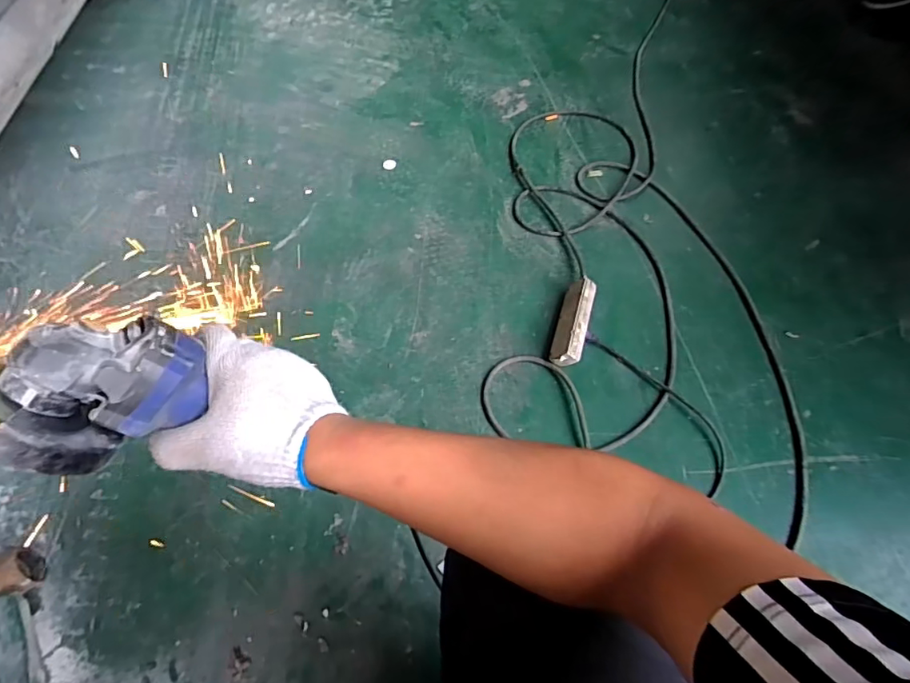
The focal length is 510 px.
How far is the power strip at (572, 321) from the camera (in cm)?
92.6
